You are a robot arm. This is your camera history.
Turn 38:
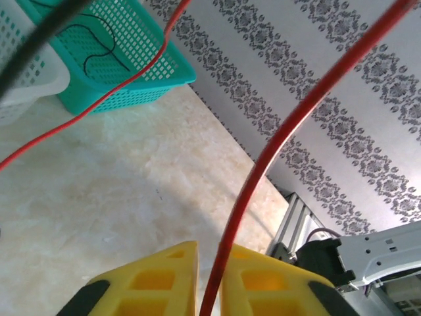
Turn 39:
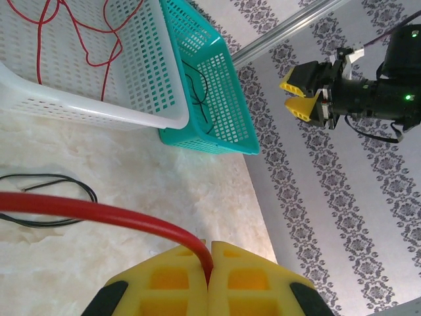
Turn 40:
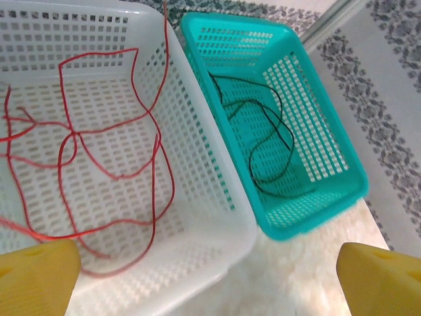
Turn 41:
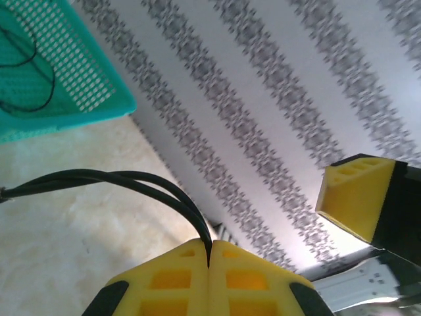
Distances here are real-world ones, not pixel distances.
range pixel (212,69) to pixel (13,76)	40 cm.
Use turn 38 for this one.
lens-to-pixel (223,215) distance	50 cm.
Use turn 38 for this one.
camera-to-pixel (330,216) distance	71 cm.
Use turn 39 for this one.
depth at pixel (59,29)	38 cm.
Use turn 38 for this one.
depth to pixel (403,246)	34 cm.
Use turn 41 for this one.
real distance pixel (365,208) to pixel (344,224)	2 cm.
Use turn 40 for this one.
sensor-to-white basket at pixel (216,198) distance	33 cm.
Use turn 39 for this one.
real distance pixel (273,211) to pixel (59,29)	70 cm.
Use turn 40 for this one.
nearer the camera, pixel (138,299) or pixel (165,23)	Pixel (138,299).
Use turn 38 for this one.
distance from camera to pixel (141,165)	44 cm.
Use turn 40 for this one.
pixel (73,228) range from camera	30 cm.
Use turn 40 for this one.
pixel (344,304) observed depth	47 cm.
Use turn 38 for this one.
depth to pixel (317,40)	58 cm.
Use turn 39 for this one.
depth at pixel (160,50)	43 cm.
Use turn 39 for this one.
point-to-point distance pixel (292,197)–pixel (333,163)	15 cm.
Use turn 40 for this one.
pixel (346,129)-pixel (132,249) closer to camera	Pixel (132,249).
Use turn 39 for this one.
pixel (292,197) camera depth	77 cm.
